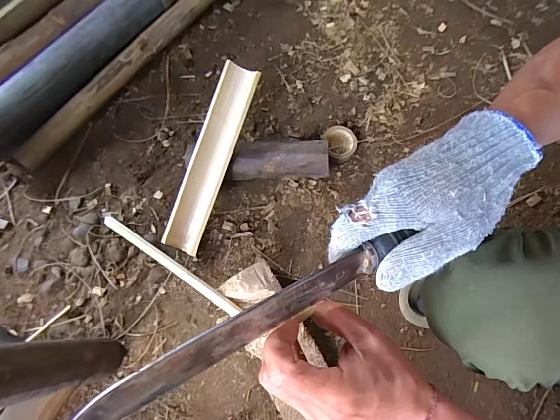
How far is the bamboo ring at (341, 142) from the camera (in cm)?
71.3
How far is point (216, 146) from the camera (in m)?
0.613
